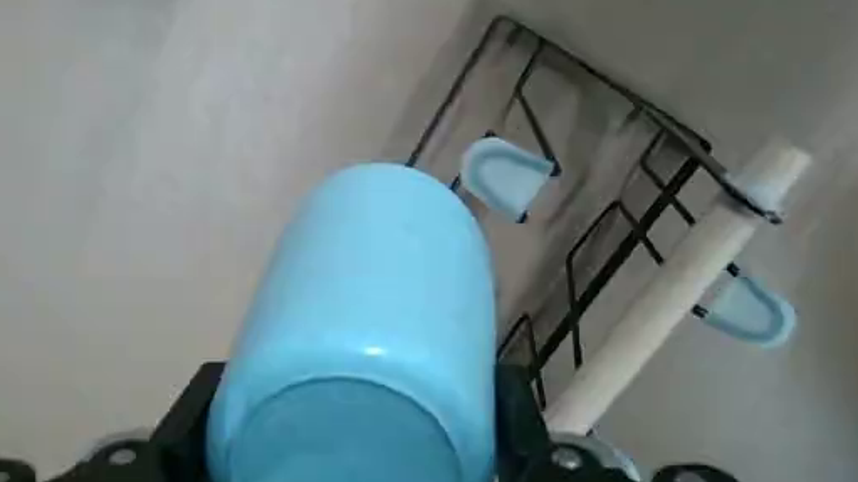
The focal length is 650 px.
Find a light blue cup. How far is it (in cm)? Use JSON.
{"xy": [351, 420], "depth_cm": 11.5}
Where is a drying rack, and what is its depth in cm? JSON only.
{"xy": [675, 136], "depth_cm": 34.3}
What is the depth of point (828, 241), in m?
0.362
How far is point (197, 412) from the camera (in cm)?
12.3
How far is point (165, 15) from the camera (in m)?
0.333
